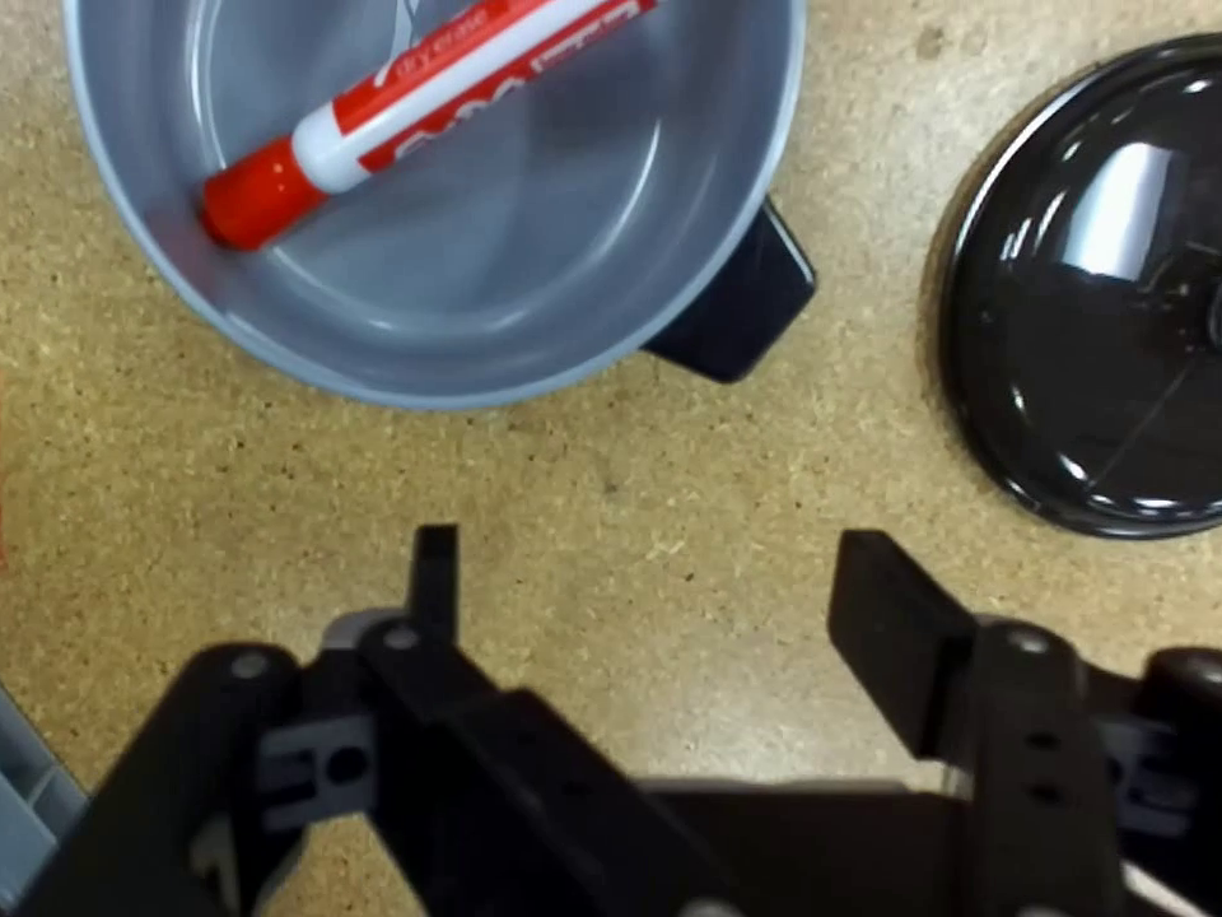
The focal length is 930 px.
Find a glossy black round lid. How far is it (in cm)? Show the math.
Position in the image: (1097, 343)
Endpoints: (1113, 59), (1113, 538)
Apparent size = 538 - 59 = 479 px
Real size: about 11.5 cm
Depth = focal length * real size / apparent size = 930 * 11.5 / 479 = 22.3 cm
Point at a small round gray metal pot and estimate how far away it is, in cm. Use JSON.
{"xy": [485, 263], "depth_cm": 22.0}
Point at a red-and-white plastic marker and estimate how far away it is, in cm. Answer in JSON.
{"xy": [428, 111], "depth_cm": 18.0}
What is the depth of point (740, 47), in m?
0.177
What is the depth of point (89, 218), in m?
0.219
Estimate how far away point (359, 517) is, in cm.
24.0
